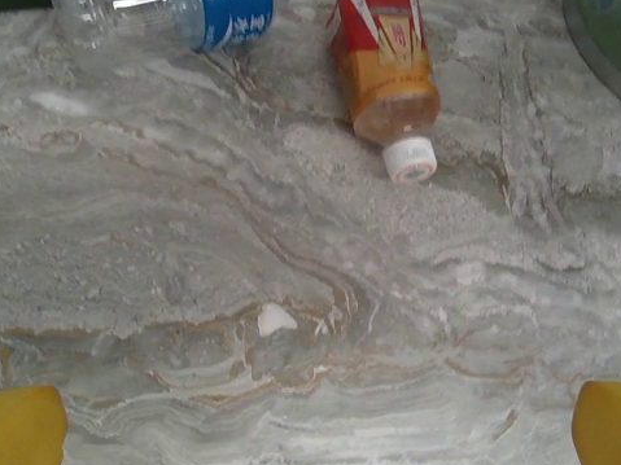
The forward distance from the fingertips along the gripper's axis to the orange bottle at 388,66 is 25 cm.
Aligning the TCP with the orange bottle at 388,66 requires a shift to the right.
